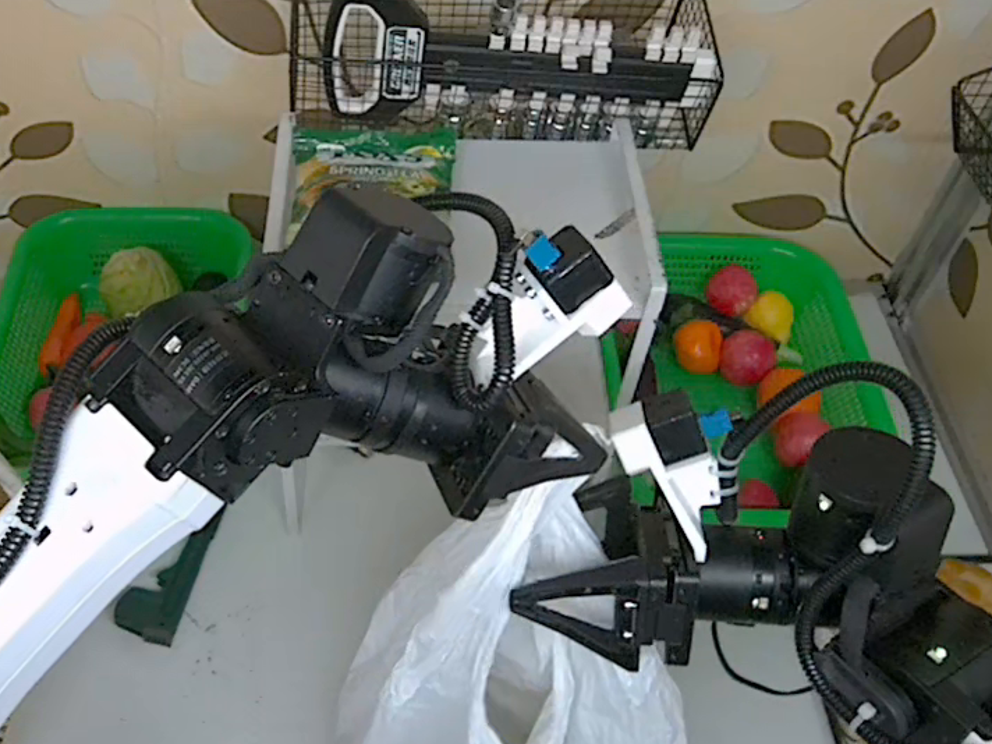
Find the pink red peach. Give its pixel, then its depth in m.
(750, 358), 1.082 m
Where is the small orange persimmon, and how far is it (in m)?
(700, 344), 1.103 m
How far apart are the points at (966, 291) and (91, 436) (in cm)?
109.2
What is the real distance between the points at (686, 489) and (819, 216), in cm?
74.2
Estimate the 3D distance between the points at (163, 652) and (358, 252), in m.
0.60
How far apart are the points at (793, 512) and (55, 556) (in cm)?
38.4
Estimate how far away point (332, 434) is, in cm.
50.9
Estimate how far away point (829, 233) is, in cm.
119.6
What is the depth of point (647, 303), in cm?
74.4
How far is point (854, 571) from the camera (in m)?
0.54
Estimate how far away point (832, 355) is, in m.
1.07
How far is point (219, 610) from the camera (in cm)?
96.5
